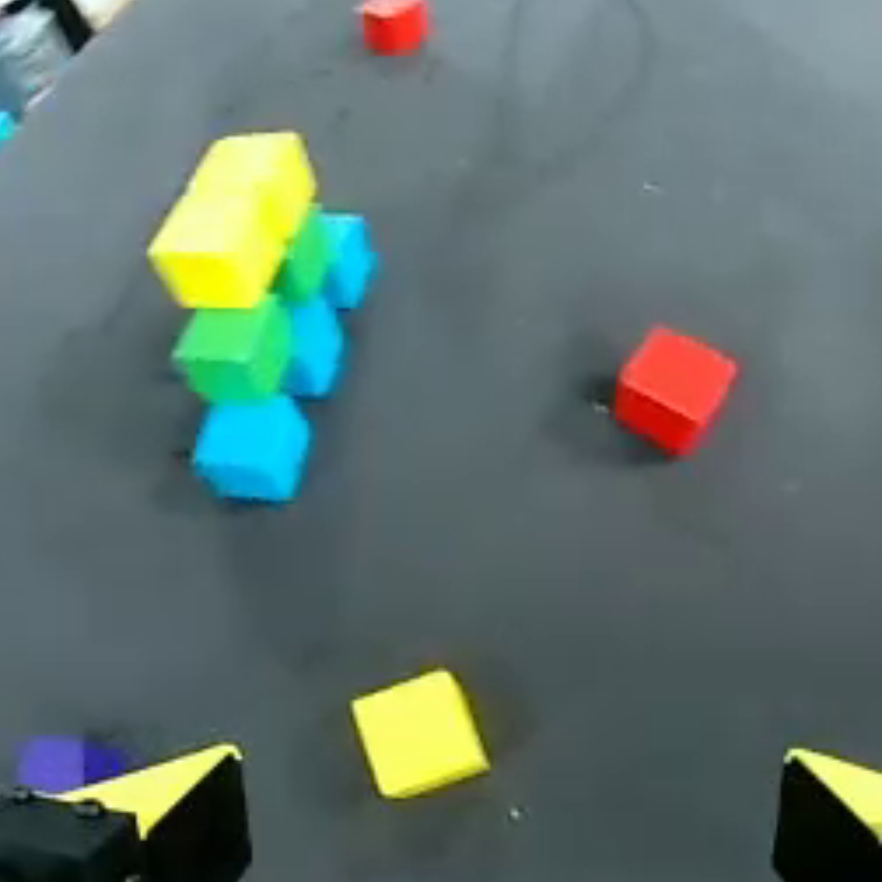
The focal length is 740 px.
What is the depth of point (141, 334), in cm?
32.1
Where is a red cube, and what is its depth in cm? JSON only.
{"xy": [673, 386], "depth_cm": 25.3}
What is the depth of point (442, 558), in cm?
26.4
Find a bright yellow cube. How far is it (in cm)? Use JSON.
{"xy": [260, 169], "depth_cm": 23.4}
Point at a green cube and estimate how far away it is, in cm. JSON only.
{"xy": [232, 351], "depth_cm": 23.4}
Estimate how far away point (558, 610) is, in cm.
25.2
